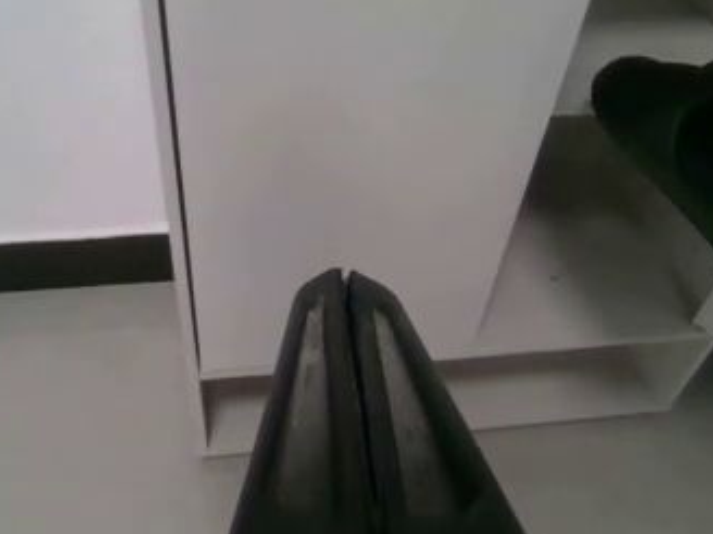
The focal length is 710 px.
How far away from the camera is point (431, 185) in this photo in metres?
0.48

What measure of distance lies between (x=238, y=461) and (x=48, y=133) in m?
0.36

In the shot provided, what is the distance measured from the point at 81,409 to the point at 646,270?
22.48 inches

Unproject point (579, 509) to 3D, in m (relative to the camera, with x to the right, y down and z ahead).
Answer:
(0.211, 0.232, 0.678)

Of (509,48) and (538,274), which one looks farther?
(538,274)

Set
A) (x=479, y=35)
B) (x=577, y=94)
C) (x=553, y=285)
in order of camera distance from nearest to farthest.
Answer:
1. (x=479, y=35)
2. (x=577, y=94)
3. (x=553, y=285)

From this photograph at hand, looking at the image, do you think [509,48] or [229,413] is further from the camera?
[229,413]

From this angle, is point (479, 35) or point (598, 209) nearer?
point (479, 35)

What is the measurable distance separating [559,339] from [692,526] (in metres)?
0.23

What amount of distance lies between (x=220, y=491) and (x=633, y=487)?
40.4cm

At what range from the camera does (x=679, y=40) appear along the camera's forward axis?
0.63 meters

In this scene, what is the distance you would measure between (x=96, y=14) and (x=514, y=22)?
371 millimetres

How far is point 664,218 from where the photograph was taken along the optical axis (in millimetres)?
731

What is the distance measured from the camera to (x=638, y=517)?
26.81 inches

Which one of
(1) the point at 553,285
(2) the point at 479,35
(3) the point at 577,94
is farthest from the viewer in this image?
(1) the point at 553,285

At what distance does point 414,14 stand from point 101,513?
48.8 cm

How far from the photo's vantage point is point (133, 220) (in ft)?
2.42

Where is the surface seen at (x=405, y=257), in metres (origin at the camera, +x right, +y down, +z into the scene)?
(0.033, -0.007, 0.519)

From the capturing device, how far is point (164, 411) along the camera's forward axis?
67.8 centimetres

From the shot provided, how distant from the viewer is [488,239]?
0.53 m

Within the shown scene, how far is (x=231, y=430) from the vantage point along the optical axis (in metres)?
0.66

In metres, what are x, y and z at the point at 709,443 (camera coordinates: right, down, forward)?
(0.362, 0.184, 0.749)

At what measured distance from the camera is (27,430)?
2.112 ft
